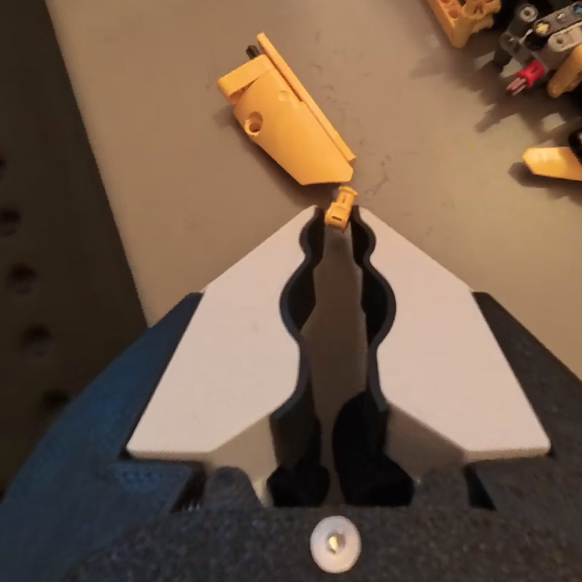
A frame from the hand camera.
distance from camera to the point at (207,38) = 18.0 cm
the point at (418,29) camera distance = 16.8 cm
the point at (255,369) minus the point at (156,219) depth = -9.2 cm
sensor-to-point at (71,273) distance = 15.5 cm
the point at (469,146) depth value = 15.9 cm
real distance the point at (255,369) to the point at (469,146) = 13.5 cm
